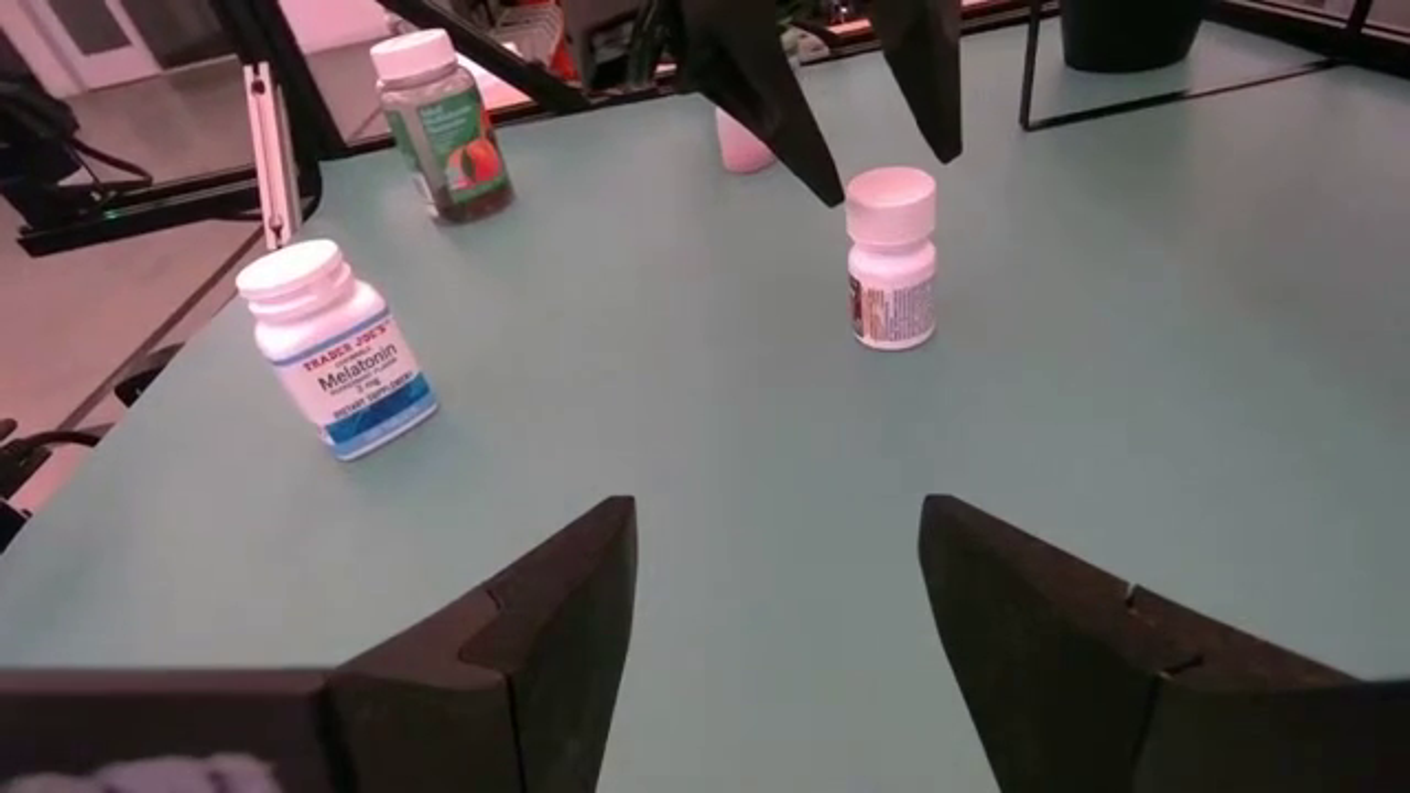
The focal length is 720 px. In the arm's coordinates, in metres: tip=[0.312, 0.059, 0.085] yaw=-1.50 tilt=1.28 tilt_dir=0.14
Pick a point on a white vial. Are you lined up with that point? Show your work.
White vial: at (331, 340)
Spot straight below the gripper: below the image
Offset right in the image ≈ -0.171 m
Offset up in the image ≈ 0.161 m
Image right, in the arm's axes = (cos(yaw), sin(yaw)) = (cos(-1.50), sin(-1.50)) = (0.071, -0.997)
Image up, in the arm's axes = (-sin(yaw), cos(yaw)) = (0.997, 0.071)
Move = offset right · image right + offset up · image up = -0.171 · (0.071, -0.997) + 0.161 · (0.997, 0.071) = (0.148, 0.182) m
Target = tip + move = (0.312, 0.059) + (0.148, 0.182) = (0.460, 0.241) m
Distance to move = √(0.148² + 0.182²) = 0.235 m
Lined up (within 0.02 m)? 0.235 ≥ 0.02, so no
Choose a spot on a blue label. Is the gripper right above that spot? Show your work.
Blue label: at (364, 428)
Spot straight below the gripper: below the image
Offset right in the image ≈ -0.177 m
Offset up in the image ≈ 0.156 m
Image right, in the arm's axes = (cos(yaw), sin(yaw)) = (cos(-1.50), sin(-1.50)) = (0.071, -0.997)
Image up, in the arm's axes = (-sin(yaw), cos(yaw)) = (0.997, 0.071)
Move = offset right · image right + offset up · image up = -0.177 · (0.071, -0.997) + 0.156 · (0.997, 0.071) = (0.143, 0.188) m
Target = tip + move = (0.312, 0.059) + (0.143, 0.188) = (0.455, 0.247) m
Distance to move = √(0.143² + 0.188²) = 0.236 m
Lined up (within 0.02 m)? 0.236 ≥ 0.02, so no
